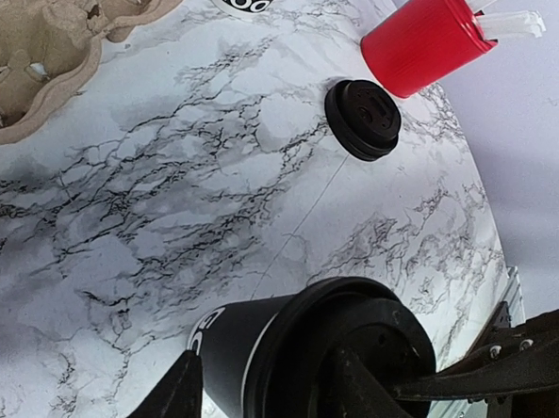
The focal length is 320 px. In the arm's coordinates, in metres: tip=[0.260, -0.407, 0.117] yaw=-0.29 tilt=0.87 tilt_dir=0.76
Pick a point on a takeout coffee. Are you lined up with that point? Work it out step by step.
Takeout coffee: at (234, 347)
Where the gripper would land if it went straight down: (266, 363)
Error right in the picture: about -0.002 m
Error up in the picture: about 0.003 m
Picture right, in the arm's axes = (cos(yaw), sin(yaw)) = (cos(-0.29), sin(-0.29)) = (0.958, -0.286)
Picture up, in the arm's axes = (-sin(yaw), cos(yaw)) = (0.286, 0.958)
Move = error right * picture right + error up * picture up = -0.002 * (0.958, -0.286) + 0.003 * (0.286, 0.958) = (-0.001, 0.003) m
New position = tip + move = (0.260, -0.407) + (-0.001, 0.003) = (0.259, -0.404) m
Length of the move = sqrt((-0.001)^2 + 0.003^2) = 0.003 m
Lined up (within 0.02 m)? 0.003 < 0.02, so yes
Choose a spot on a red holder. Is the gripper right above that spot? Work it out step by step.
Red holder: at (423, 37)
Where the gripper would land if it went straight down: (266, 363)
Error right in the picture: about 0.227 m
Error up in the picture: about 0.286 m
Picture right, in the arm's axes = (cos(yaw), sin(yaw)) = (cos(-0.29), sin(-0.29)) = (0.958, -0.286)
Picture up, in the arm's axes = (-sin(yaw), cos(yaw)) = (0.286, 0.958)
Move = error right * picture right + error up * picture up = 0.227 * (0.958, -0.286) + 0.286 * (0.286, 0.958) = (0.299, 0.209) m
New position = tip + move = (0.260, -0.407) + (0.299, 0.209) = (0.559, -0.198) m
Length of the move = sqrt(0.299^2 + 0.209^2) = 0.365 m
Lined up (within 0.02 m)? 0.365 >= 0.02, so no
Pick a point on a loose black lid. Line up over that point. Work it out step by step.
Loose black lid: at (364, 120)
Where the gripper would land if it went straight down: (266, 363)
Error right in the picture: about 0.157 m
Error up in the picture: about 0.177 m
Picture right, in the arm's axes = (cos(yaw), sin(yaw)) = (cos(-0.29), sin(-0.29)) = (0.958, -0.286)
Picture up, in the arm's axes = (-sin(yaw), cos(yaw)) = (0.286, 0.958)
Move = error right * picture right + error up * picture up = 0.157 * (0.958, -0.286) + 0.177 * (0.286, 0.958) = (0.201, 0.125) m
New position = tip + move = (0.260, -0.407) + (0.201, 0.125) = (0.461, -0.282) m
Length of the move = sqrt(0.201^2 + 0.125^2) = 0.237 m
Lined up before moving (within 0.02 m)? 0.237 >= 0.02, so no
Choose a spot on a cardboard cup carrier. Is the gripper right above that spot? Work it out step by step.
Cardboard cup carrier: at (41, 41)
Where the gripper would land if it went straight down: (266, 363)
Error right in the picture: about -0.119 m
Error up in the picture: about 0.172 m
Picture right, in the arm's axes = (cos(yaw), sin(yaw)) = (cos(-0.29), sin(-0.29)) = (0.958, -0.286)
Picture up, in the arm's axes = (-sin(yaw), cos(yaw)) = (0.286, 0.958)
Move = error right * picture right + error up * picture up = -0.119 * (0.958, -0.286) + 0.172 * (0.286, 0.958) = (-0.065, 0.199) m
New position = tip + move = (0.260, -0.407) + (-0.065, 0.199) = (0.195, -0.208) m
Length of the move = sqrt((-0.065)^2 + 0.199^2) = 0.209 m
Lined up (within 0.02 m)? 0.209 >= 0.02, so no
